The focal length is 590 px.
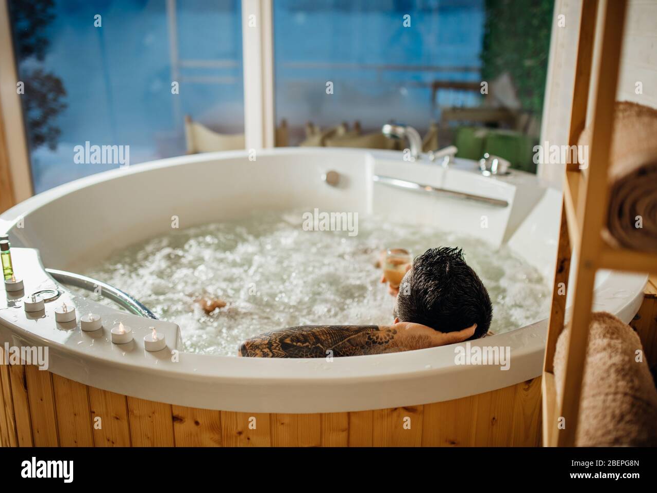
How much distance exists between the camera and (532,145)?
327 cm

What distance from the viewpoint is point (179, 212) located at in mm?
2637

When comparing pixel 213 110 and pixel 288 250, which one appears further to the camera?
pixel 213 110

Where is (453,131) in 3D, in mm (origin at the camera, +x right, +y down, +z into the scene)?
(740, -684, 3504)

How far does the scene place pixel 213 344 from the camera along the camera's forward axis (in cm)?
158

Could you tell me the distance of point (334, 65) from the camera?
3494 millimetres

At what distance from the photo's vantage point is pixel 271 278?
207cm

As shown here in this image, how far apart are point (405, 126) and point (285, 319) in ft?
4.11

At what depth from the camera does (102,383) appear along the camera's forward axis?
109 cm

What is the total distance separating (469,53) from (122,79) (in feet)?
6.85

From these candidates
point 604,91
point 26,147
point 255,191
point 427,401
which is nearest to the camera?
point 604,91

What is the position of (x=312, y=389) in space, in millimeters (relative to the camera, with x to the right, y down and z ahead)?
(-29, 250, 1037)

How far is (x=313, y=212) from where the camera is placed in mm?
2865

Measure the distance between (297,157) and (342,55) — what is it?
90 cm

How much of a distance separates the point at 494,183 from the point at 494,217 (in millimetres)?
145

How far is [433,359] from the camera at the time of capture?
110 cm

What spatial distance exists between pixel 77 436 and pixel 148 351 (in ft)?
0.80

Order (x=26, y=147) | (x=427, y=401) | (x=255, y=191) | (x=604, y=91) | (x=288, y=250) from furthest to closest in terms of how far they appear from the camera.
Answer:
(x=26, y=147) → (x=255, y=191) → (x=288, y=250) → (x=427, y=401) → (x=604, y=91)

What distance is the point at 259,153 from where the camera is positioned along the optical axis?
2.90 m

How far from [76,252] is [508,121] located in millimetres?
2406

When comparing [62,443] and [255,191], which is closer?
[62,443]

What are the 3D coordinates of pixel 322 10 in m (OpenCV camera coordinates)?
(-0.03, -1.36, 3.40)

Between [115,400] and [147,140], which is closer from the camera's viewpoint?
[115,400]
